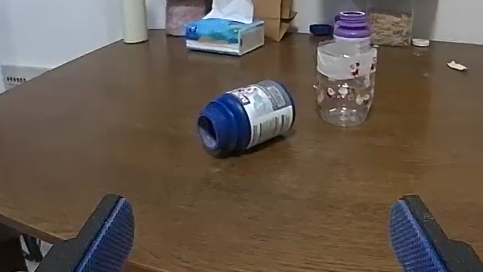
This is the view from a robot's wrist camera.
(1) To put the purple jar dead centre, is aiming the camera a bit more to the right the correct fix?
Solution: yes
(2) In standard pixel coordinates, does the blue bottle at pixel (245, 116) have a larger x-coordinate than the purple jar?
Solution: no
(3) Suppose a person claims the purple jar is farther from the lens than the blue bottle at pixel (245, 116). Is that person wrong or right?
Solution: right
(4) Plotting raw top-origin pixel (x, y) centers on a standard y-up chart, which point sits nearer the chart's bottom, the blue bottle at pixel (245, 116) or the purple jar?
Solution: the purple jar
